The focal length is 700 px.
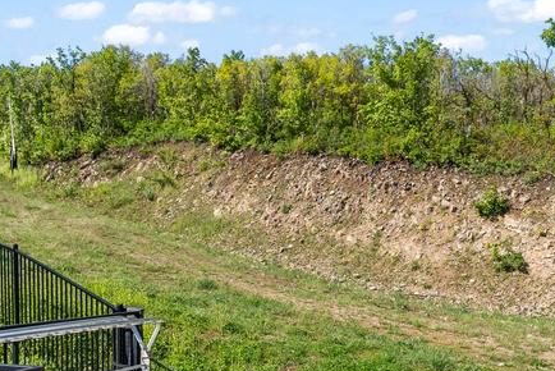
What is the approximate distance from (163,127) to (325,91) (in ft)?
30.6

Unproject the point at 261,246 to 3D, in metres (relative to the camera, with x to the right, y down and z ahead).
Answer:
(-0.51, 2.06, 23.63)

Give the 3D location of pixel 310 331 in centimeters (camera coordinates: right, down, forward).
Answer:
(57, 254, 1197)

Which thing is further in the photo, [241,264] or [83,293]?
[241,264]

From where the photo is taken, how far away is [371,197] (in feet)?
75.6

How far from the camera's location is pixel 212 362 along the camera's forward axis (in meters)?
9.97

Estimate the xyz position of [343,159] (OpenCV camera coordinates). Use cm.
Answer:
(233, -88, 2476)

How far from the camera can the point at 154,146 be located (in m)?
32.1

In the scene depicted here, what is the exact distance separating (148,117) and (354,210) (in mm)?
17222

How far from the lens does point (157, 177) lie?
97.2 feet

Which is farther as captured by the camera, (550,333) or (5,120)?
(5,120)

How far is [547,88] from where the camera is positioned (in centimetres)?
2387

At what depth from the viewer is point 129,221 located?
27.4 m

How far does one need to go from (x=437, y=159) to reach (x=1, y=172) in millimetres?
23704

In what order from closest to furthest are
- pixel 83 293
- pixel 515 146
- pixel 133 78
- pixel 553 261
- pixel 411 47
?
pixel 83 293 → pixel 553 261 → pixel 515 146 → pixel 411 47 → pixel 133 78

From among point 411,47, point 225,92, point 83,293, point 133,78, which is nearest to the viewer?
point 83,293

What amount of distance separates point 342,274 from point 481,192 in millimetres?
4879

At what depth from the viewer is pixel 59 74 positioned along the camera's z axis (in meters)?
42.7

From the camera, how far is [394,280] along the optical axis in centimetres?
2032

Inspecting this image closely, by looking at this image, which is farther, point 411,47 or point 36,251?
point 411,47

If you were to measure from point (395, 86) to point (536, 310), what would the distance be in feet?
35.6

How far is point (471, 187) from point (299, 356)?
12.4 meters

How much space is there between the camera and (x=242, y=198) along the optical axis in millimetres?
26018
